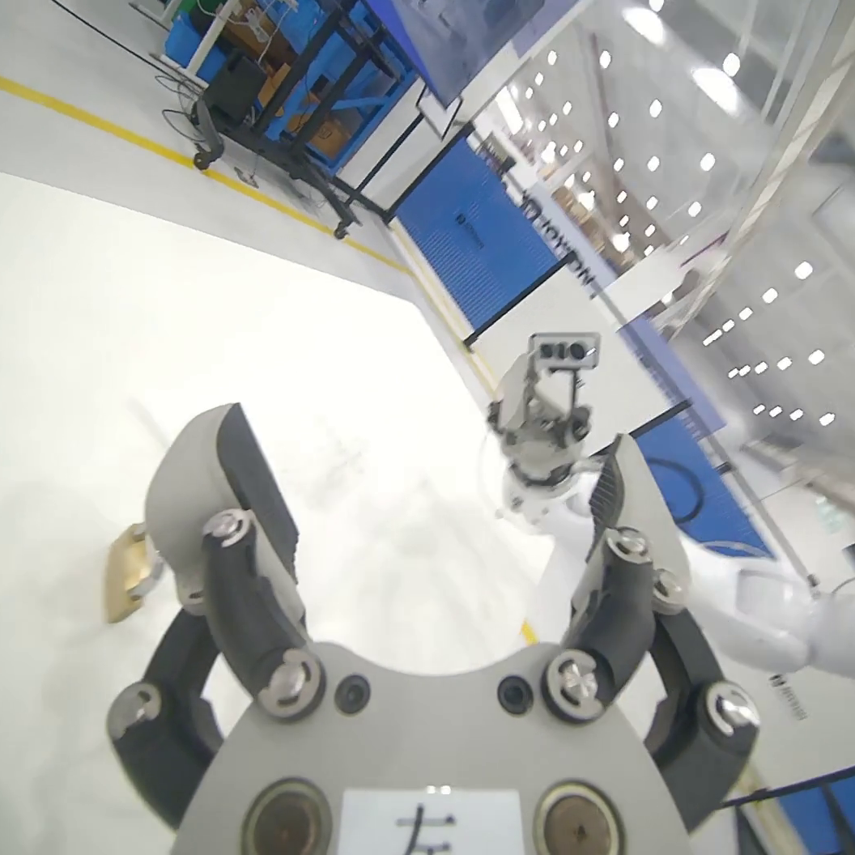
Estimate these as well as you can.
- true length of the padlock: 4.6 centimetres
